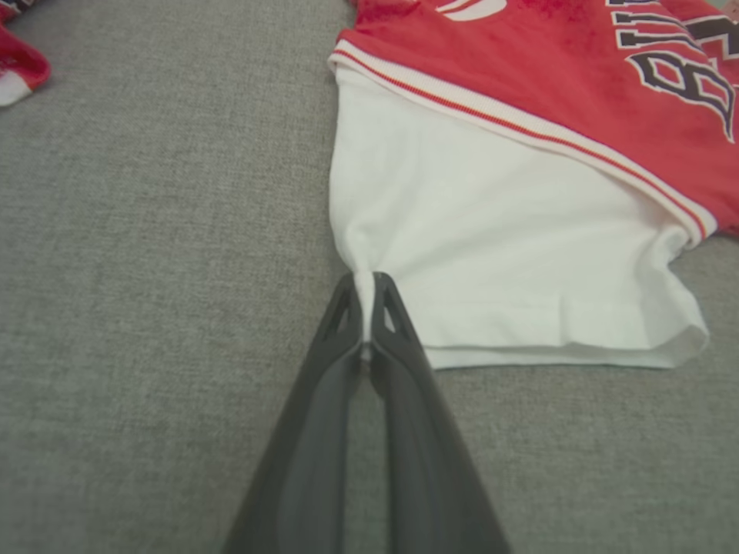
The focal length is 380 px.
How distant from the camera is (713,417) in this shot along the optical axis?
120mm

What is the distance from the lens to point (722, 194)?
0.514 ft

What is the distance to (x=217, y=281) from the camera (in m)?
0.104

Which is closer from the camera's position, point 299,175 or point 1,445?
point 1,445

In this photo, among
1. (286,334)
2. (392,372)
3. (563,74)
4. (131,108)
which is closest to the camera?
(392,372)

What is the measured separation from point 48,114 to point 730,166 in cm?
27.9

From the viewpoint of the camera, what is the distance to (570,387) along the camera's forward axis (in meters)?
0.114

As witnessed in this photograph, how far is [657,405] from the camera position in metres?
0.117

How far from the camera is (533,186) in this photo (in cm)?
14.1

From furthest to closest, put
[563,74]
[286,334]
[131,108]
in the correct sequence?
[563,74] → [131,108] → [286,334]

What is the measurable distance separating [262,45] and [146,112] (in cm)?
6.2

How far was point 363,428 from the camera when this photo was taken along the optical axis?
0.320 ft

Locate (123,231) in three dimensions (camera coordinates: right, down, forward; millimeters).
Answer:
(-71, -13, 104)

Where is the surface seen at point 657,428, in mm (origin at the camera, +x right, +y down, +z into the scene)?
(87, 46, 114)

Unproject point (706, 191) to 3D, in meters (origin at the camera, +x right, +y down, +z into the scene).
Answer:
(0.143, -0.036, 0.158)

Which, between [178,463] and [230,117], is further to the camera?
[230,117]

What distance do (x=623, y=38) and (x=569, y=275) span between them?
0.509ft

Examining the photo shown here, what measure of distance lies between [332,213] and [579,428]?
9.6 centimetres

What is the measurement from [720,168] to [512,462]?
0.170 metres

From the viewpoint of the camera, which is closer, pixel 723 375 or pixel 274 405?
pixel 274 405

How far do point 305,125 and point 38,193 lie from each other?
88 mm

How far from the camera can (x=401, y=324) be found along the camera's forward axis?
3.57 inches

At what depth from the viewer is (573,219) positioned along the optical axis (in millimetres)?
139
